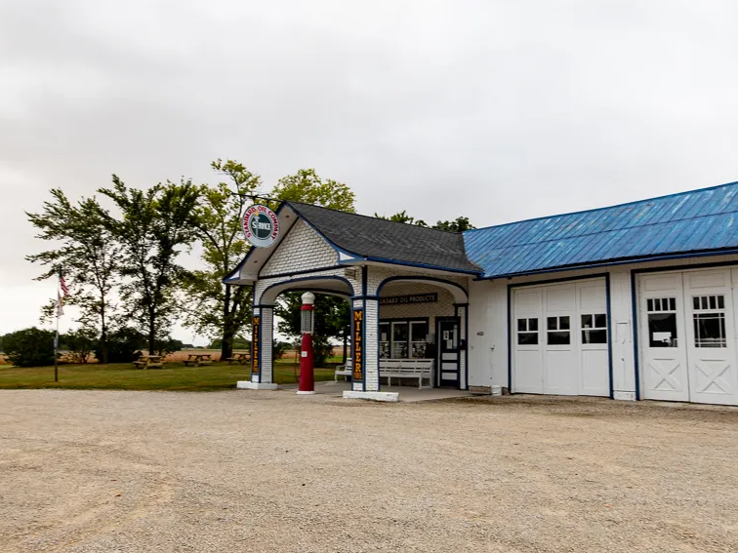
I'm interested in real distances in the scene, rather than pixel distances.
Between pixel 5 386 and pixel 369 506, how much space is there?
20.2 meters

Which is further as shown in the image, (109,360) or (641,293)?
(109,360)

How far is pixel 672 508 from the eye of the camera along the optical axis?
518 centimetres

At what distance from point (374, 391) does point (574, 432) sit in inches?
278

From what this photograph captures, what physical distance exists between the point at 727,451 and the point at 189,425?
8493 mm

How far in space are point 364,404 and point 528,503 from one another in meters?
9.45

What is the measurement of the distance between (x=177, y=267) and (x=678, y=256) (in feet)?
103

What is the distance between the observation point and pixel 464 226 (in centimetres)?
3451

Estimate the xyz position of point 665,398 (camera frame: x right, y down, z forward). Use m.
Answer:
(7.11, 2.95, 13.82)

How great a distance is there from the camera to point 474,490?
592 centimetres

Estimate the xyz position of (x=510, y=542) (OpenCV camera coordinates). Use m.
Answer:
(1.07, 2.01, 4.36)

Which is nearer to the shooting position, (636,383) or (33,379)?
(636,383)

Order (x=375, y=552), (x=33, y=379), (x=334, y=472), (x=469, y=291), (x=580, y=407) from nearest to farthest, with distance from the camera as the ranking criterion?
(x=375, y=552) < (x=334, y=472) < (x=580, y=407) < (x=469, y=291) < (x=33, y=379)

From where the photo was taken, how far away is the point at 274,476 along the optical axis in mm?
6550

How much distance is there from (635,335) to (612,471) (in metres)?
8.68

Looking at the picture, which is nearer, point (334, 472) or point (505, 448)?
point (334, 472)

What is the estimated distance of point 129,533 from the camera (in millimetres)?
4653

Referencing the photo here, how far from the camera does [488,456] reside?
25.0ft

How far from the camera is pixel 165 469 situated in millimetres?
6913

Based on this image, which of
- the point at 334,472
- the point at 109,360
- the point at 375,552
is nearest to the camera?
the point at 375,552

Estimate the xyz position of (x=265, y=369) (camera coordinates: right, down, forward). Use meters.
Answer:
(-3.43, 3.14, 19.84)

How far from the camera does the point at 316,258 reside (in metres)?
17.6

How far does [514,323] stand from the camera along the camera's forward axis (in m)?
17.2
